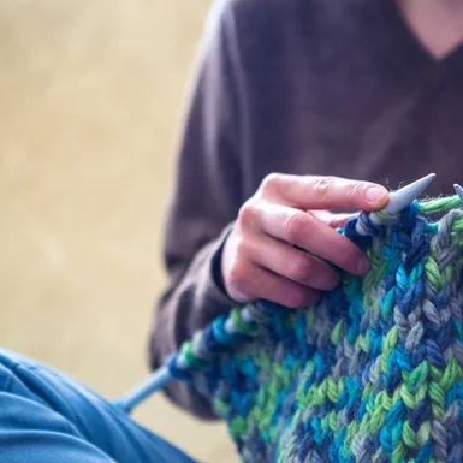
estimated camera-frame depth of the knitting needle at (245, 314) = 76.3cm
